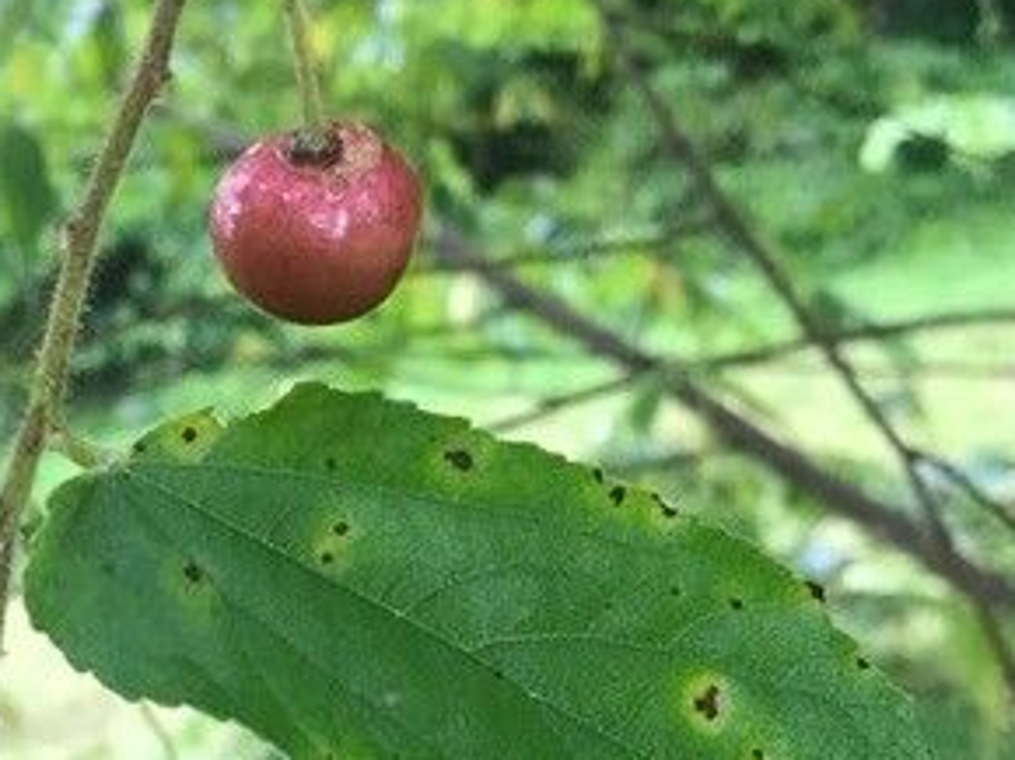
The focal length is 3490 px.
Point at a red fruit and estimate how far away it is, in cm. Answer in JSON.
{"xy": [316, 225], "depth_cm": 22.9}
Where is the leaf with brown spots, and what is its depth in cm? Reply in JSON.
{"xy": [554, 702], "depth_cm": 18.8}
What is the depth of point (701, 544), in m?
0.190
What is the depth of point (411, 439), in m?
0.194
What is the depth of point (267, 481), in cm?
19.7
